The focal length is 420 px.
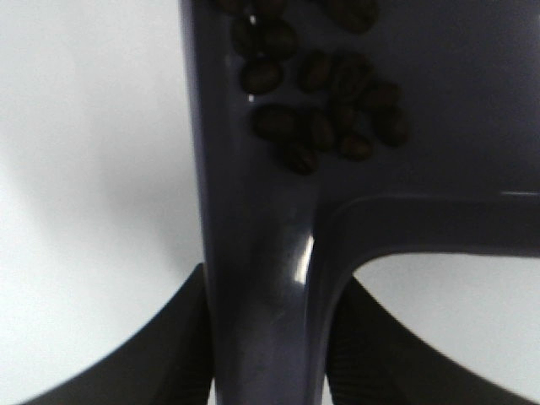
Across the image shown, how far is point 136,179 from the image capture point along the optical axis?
12.3 centimetres

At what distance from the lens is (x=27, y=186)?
130mm

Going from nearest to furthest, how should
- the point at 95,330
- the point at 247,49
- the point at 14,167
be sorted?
1. the point at 247,49
2. the point at 14,167
3. the point at 95,330

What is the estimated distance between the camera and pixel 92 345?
16.0 cm

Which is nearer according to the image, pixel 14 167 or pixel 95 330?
pixel 14 167

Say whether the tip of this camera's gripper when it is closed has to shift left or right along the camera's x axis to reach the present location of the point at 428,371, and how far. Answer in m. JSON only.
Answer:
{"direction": "right", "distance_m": 0.026}

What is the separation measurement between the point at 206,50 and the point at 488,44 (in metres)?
0.07

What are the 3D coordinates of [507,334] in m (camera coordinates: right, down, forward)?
(0.077, 0.049, 0.136)

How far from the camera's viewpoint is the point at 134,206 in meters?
0.13

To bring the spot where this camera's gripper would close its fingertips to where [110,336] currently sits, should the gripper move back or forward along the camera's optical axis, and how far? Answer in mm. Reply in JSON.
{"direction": "forward", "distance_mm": 36}

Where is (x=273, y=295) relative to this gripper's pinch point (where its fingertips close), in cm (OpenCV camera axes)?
(0.2, 0.2, 0.7)

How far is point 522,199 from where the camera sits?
0.12 meters

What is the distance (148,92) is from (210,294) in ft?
0.18

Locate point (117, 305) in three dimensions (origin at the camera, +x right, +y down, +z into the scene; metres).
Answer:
(-0.053, 0.043, 0.148)

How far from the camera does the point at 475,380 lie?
0.07 meters

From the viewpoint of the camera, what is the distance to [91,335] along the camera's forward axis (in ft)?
0.52

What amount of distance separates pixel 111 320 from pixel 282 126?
0.323 ft

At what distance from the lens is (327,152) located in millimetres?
113

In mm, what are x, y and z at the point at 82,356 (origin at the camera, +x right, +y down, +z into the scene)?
(-72, 67, 164)

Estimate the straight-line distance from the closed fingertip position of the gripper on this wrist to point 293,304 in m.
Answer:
0.01

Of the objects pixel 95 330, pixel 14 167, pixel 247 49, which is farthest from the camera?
pixel 95 330

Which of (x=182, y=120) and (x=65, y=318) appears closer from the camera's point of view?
(x=182, y=120)

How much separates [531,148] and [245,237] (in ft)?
0.27

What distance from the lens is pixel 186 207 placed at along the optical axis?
0.415 feet

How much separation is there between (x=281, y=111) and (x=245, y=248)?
0.04m

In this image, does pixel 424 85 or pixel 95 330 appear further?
pixel 95 330

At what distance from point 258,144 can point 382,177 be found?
36 mm
